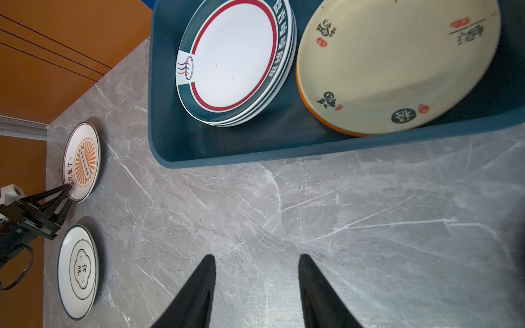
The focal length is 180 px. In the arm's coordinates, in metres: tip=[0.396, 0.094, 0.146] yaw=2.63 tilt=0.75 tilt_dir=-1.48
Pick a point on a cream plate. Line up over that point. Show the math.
Cream plate: pixel (398, 65)
Spot straight below the gripper: (308, 219)
Gap right in the image ≈ 0.093 m
Gap up in the image ≈ 0.142 m
Image right, in the arm's axes = (cos(yaw), sin(yaw)) = (cos(2.63), sin(2.63)) = (-0.872, 0.490)
Image up, in the arm's axes = (-sin(yaw), cos(yaw)) = (-0.490, -0.872)
Move = gap right × image right + gap up × image up = 0.093 × (-0.872, 0.490) + 0.142 × (-0.490, -0.872) = (-0.151, -0.078) m
Goal = tip + move = (0.396, 0.094) + (-0.151, -0.078) = (0.245, 0.016) m
Length of the move = √((-0.151)² + (-0.078)²) = 0.170 m
Lined up already (within 0.02 m)? 0.170 ≥ 0.02, so no
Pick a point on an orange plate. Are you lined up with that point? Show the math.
Orange plate: pixel (332, 127)
Spot straight below the gripper: (308, 219)
Gap right in the image ≈ 0.033 m
Gap up in the image ≈ 0.091 m
Image right, in the arm's axes = (cos(yaw), sin(yaw)) = (cos(2.63), sin(2.63)) = (-0.872, 0.490)
Image up, in the arm's axes = (-sin(yaw), cos(yaw)) = (-0.490, -0.872)
Move = gap right × image right + gap up × image up = 0.033 × (-0.872, 0.490) + 0.091 × (-0.490, -0.872) = (-0.073, -0.063) m
Goal = tip + move = (0.396, 0.094) + (-0.073, -0.063) = (0.323, 0.031) m
Length of the move = √((-0.073)² + (-0.063)²) = 0.096 m
Lined up (within 0.02 m)? 0.096 ≥ 0.02, so no
